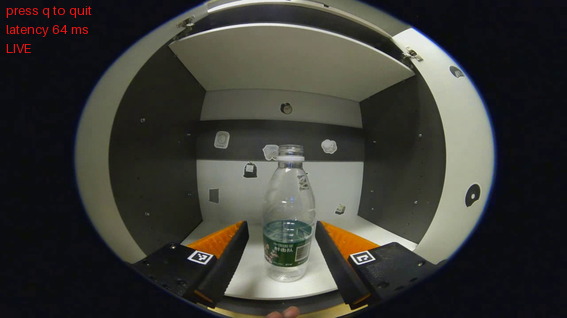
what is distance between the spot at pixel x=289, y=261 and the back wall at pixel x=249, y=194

Approx. 24.9 cm.

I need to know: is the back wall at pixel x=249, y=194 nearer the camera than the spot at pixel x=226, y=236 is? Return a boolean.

False

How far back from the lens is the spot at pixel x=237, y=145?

Approx. 34.6 cm.

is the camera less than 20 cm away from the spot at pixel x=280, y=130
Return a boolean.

False

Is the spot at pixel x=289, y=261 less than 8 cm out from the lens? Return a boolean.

False

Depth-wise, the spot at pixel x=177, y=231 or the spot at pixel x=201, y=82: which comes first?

The spot at pixel x=177, y=231.

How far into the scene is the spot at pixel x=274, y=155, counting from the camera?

Approx. 36.2 cm.

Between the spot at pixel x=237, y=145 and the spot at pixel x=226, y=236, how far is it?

Approx. 27.6 cm.

